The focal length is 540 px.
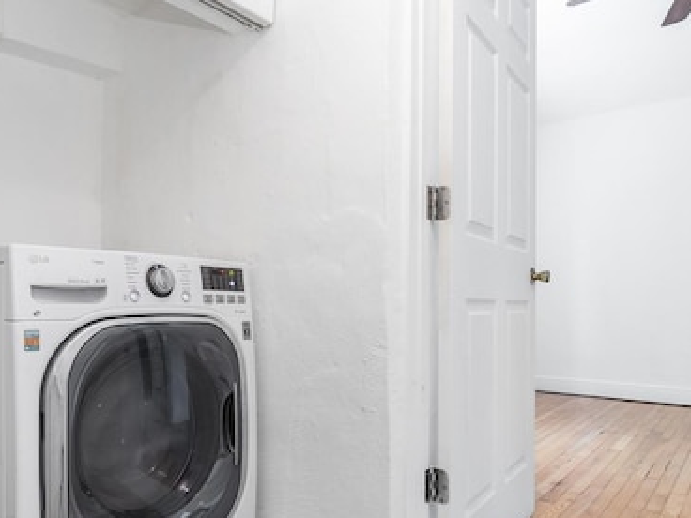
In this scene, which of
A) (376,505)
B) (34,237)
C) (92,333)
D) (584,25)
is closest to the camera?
(92,333)

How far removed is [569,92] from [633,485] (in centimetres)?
314

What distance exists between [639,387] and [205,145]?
174 inches

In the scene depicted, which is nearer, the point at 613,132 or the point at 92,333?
the point at 92,333

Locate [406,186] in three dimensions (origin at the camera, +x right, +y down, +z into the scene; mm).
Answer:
(131, -161, 1303)

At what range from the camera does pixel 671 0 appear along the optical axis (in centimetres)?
329

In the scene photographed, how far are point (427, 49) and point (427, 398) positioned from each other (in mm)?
832

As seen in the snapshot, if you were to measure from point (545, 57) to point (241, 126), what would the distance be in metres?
3.05

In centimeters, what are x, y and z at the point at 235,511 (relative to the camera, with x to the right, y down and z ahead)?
(-28, 64, 130)

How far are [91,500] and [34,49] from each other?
1.55m

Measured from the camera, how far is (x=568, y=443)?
3249 millimetres

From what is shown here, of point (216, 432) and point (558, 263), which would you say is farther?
point (558, 263)

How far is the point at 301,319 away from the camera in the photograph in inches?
55.6

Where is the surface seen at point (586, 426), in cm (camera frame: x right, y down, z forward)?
(155, 111, 372)

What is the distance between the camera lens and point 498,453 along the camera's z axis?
5.52ft

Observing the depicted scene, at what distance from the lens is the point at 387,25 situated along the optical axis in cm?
133

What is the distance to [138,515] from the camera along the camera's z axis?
3.59 feet

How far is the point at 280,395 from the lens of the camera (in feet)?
4.67

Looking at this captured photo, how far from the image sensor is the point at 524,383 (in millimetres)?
1949

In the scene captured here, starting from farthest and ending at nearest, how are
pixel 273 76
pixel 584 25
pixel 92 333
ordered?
pixel 584 25, pixel 273 76, pixel 92 333

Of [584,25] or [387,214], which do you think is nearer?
[387,214]

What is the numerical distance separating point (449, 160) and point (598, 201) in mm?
4133

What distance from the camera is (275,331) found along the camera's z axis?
145 centimetres
